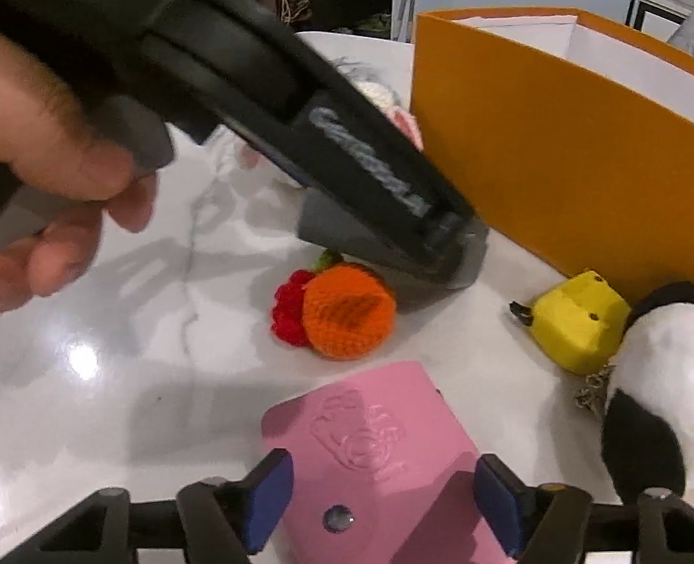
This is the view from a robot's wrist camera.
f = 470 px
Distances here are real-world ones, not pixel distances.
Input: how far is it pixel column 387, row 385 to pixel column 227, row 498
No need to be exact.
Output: About 10cm, straight-line.
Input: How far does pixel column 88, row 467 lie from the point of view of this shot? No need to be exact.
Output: 18cm from the camera.
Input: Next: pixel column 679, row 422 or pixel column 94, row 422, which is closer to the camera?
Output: Pretty sure it's pixel column 679, row 422.
